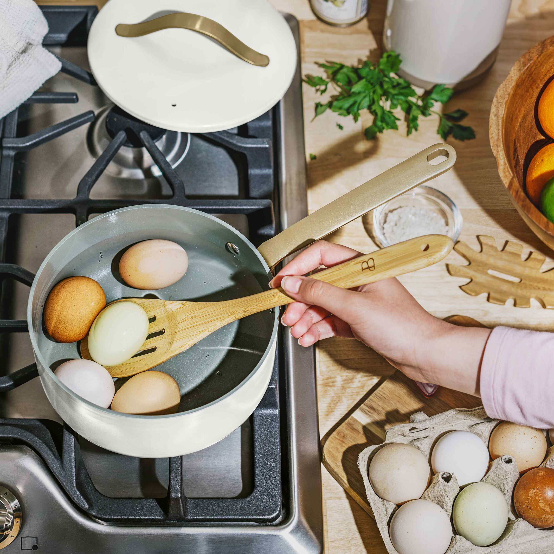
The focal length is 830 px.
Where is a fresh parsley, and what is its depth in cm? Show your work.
Location: (385, 97)
Edges: (305, 75), (473, 130)
Span in pixels = √((473 - 305)² + (130 - 75)²) = 177 px
Actual span ≈ 17.7 cm
Distance from the camera = focal length · actual span / span in pixels = 830 · 17.7 / 177 = 83.0 cm
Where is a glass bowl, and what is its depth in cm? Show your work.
Location: (419, 201)
Edges: (373, 216), (456, 206)
Span in pixels = √((456 - 373)² + (216 - 206)²) = 84 px
Actual span ≈ 8.1 cm
Distance from the camera = focal length · actual span / span in pixels = 830 · 8.1 / 84 = 80.0 cm
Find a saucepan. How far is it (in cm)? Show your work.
Location: (207, 277)
Edges: (57, 410), (443, 144)
Span in pixels = √((443 - 57)² + (410 - 144)²) = 469 px
Actual span ≈ 37.9 cm
Distance from the camera = focal length · actual span / span in pixels = 830 · 37.9 / 469 = 67.1 cm
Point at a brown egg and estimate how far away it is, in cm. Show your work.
Location: (148, 395)
Edges: (112, 400), (179, 390)
Span in pixels = √((179 - 112)² + (400 - 390)²) = 68 px
Actual span ≈ 5.3 cm
Distance from the camera = focal length · actual span / span in pixels = 830 · 5.3 / 68 = 64.7 cm
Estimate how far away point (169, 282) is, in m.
0.716
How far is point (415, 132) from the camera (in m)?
0.849
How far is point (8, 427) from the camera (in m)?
0.662
